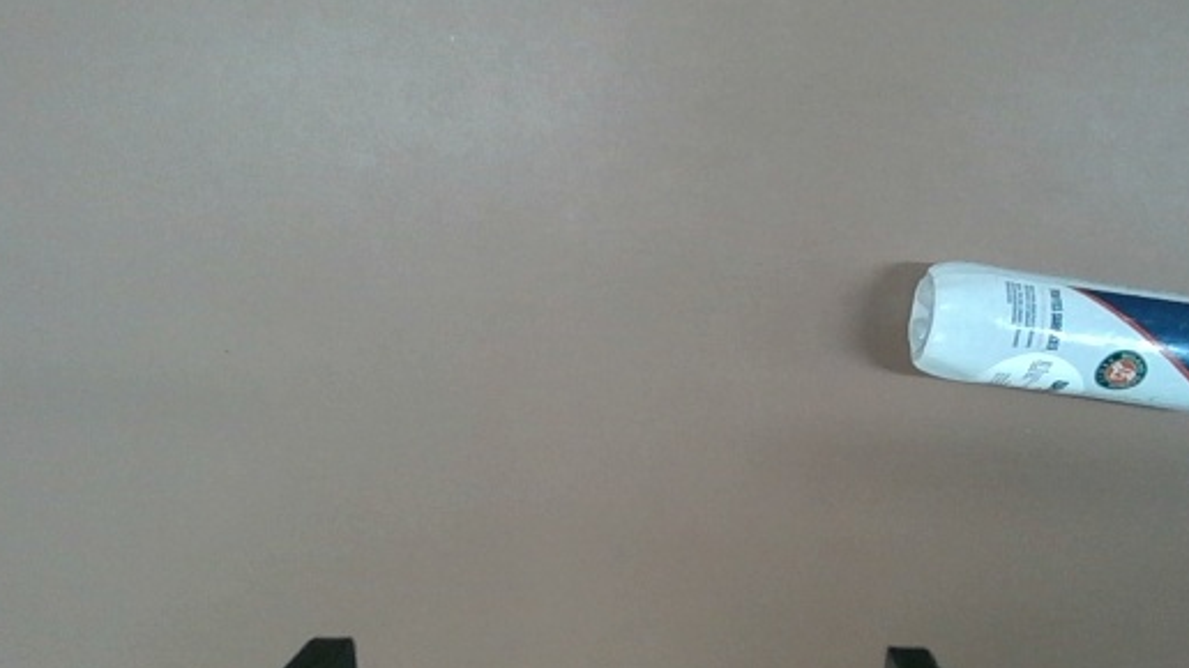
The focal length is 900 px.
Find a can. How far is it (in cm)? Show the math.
Location: (989, 325)
Opposite edges: (1088, 396), (1104, 287)
Size in the image = sqrt((1104 - 1088)**2 + (396 - 287)**2) = 110 px
True size ~ 6.8 cm
Distance from the camera = focal length * true size / size in the image = 900 * 6.8 / 110 = 55.6 cm
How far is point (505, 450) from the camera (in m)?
0.639
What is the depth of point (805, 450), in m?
0.631
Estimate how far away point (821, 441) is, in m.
0.630
